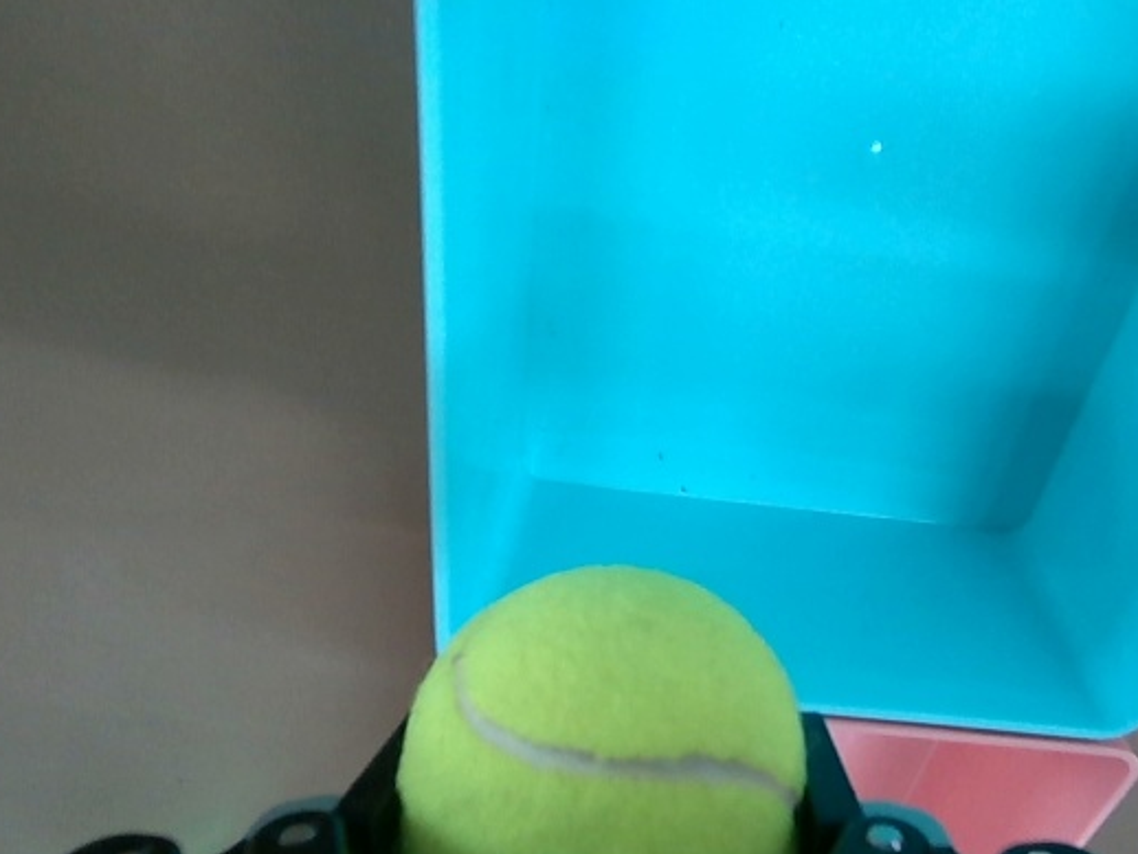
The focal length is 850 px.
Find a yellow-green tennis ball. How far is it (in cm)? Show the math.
Pixel: (600, 767)
Endpoints: (400, 766), (802, 766)
Span in the image = 802 - 400 = 402 px
Real span: about 6.0 cm
Depth = focal length * real span / span in the image = 850 * 6.0 / 402 = 12.7 cm
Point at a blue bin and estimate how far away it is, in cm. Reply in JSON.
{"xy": [904, 268], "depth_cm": 30.7}
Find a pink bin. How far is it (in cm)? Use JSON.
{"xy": [1002, 791], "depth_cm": 38.5}
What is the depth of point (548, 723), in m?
0.121
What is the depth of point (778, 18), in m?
0.261
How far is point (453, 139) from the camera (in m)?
0.188
